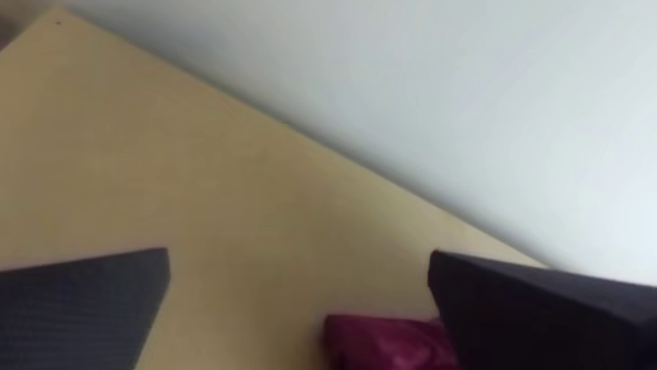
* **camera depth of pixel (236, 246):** 39.6 cm
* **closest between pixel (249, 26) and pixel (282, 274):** pixel (282, 274)
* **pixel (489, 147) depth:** 65.6 cm
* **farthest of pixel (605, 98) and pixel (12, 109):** pixel (605, 98)
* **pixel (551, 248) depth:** 83.4 cm
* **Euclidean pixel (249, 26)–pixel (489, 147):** 40.2 cm
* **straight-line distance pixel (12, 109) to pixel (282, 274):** 30.3 cm
